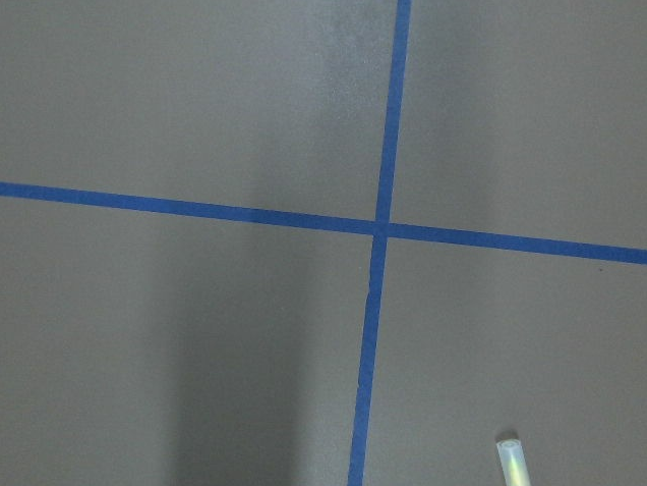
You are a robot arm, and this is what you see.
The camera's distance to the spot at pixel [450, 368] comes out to 32.2 centimetres.
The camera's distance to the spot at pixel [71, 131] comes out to 33.9 centimetres.
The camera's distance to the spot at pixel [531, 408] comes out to 31.9 centimetres.
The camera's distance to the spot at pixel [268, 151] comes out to 33.4 centimetres.
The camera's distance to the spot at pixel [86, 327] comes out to 33.1 centimetres.
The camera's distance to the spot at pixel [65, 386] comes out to 32.9 centimetres.
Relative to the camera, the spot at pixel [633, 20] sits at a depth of 33.1 centimetres.
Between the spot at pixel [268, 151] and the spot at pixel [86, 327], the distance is 17.8 centimetres.
